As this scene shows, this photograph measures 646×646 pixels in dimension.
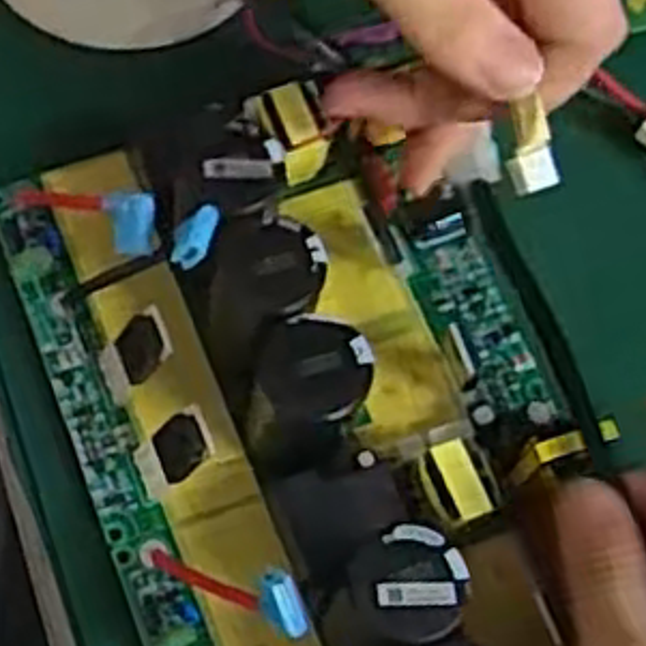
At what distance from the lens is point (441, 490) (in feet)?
1.112

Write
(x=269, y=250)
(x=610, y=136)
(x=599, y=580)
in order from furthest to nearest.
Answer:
(x=610, y=136)
(x=269, y=250)
(x=599, y=580)

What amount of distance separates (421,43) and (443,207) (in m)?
0.091

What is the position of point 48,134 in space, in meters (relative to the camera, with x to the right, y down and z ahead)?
(-0.091, -0.062, 0.406)

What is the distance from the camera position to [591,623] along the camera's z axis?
0.952 feet

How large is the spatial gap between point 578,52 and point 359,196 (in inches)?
3.77

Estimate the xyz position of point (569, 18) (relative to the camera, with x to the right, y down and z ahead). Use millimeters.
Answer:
(58, -72, 312)

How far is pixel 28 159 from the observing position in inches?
15.85

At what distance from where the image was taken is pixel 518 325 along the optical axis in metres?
0.385

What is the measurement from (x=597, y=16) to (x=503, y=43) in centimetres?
2.4

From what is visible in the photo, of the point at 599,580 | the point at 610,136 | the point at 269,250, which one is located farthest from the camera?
the point at 610,136

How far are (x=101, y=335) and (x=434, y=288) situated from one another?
10.3 cm

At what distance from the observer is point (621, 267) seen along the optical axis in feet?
1.393

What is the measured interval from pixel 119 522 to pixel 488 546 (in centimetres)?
10.6

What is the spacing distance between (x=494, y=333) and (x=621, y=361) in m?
0.063

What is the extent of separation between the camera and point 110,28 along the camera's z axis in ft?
1.345

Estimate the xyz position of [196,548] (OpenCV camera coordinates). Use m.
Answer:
(-0.036, 0.064, 0.344)

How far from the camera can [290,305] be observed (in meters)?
0.324

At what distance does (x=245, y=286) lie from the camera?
13.00 inches

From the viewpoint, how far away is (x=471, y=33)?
305mm

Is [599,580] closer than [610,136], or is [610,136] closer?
[599,580]
